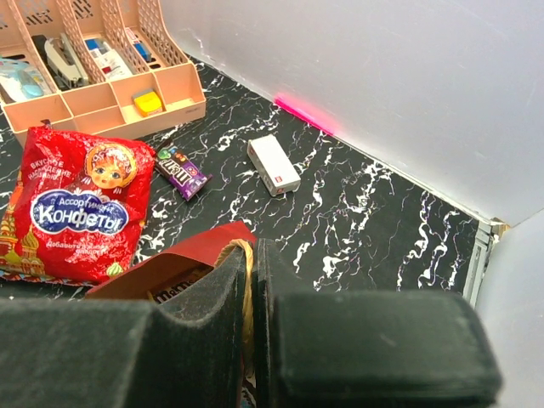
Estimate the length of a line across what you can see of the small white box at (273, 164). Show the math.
Physical size: about 6.1 cm
Edges: (259, 173), (287, 157)
Size in pixels = sqrt((287 - 259)^2 + (173 - 157)^2) = 32 px
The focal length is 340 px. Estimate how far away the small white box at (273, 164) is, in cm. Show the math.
Distance = focal length * physical size / size in pixels = 340 * 6.1 / 32 = 64.8 cm
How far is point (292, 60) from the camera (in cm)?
70.4
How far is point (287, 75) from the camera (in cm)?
73.1
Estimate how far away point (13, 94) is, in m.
0.57
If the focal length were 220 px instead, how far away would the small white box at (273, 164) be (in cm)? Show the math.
Distance = focal length * physical size / size in pixels = 220 * 6.1 / 32 = 41.9 cm
